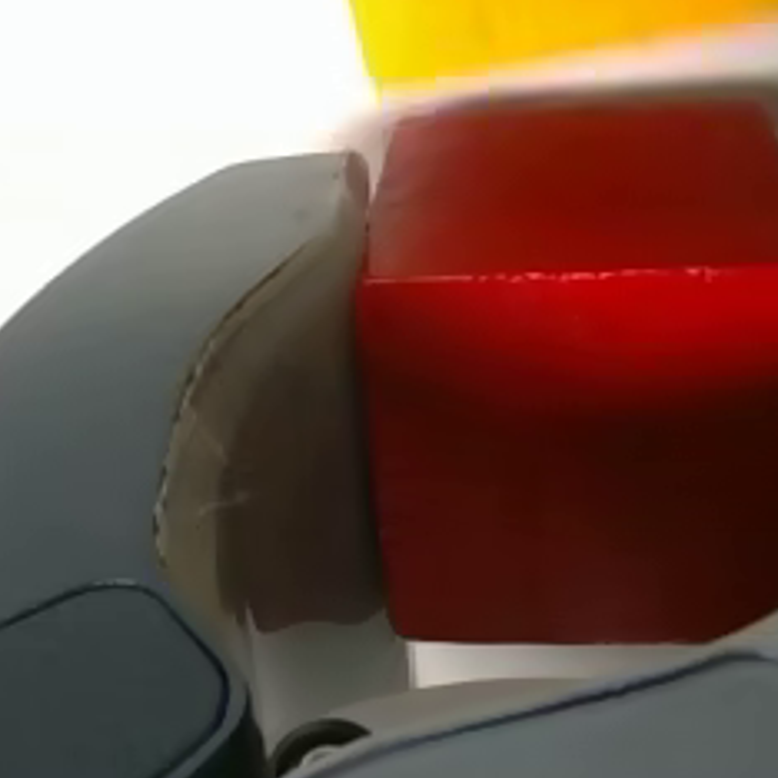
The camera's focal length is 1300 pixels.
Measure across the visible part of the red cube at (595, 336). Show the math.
Real span: about 5.7 cm
Edges: (595, 104), (595, 640)
Span in the image = 640 - 104 = 536 px
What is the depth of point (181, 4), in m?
0.16
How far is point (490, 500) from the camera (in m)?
0.12
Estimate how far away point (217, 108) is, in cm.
16.7
